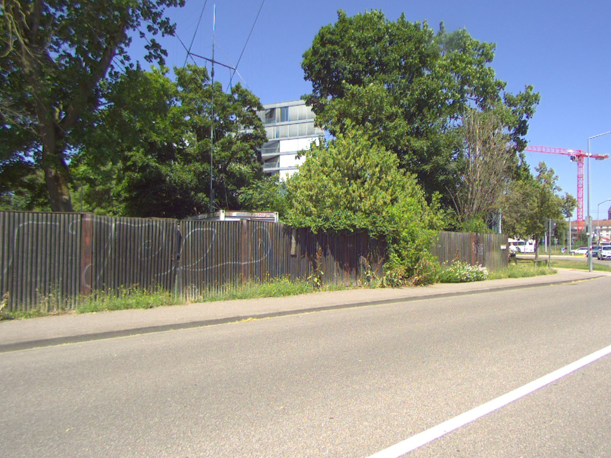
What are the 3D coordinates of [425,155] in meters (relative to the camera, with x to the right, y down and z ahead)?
(6.21, -3.66, 20.84)

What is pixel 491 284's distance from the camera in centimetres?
1447

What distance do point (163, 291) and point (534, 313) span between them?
27.5 feet

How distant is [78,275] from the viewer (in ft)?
27.9

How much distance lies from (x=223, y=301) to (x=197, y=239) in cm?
181

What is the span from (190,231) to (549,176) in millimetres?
36616

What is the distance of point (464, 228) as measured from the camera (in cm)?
1943

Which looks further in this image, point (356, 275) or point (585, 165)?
point (585, 165)

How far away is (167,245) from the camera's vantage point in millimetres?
9539

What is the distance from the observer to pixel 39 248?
26.4 ft

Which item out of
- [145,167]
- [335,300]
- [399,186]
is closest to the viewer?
[335,300]

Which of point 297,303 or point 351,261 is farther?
point 351,261

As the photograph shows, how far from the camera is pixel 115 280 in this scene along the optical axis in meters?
9.00

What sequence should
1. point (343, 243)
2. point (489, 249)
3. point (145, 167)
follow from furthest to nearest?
point (145, 167) → point (489, 249) → point (343, 243)

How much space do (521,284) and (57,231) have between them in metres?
15.7

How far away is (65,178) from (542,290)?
1983cm

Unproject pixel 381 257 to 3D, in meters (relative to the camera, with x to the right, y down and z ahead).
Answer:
(2.81, 1.02, 14.78)

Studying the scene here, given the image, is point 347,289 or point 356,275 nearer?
point 347,289

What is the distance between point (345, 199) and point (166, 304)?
37.4 feet

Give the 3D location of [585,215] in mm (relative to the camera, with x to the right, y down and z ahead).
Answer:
(17958, -803, 26018)

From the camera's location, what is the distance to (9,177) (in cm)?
1768

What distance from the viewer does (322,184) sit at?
1804 cm

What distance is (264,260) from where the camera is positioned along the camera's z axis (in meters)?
11.5
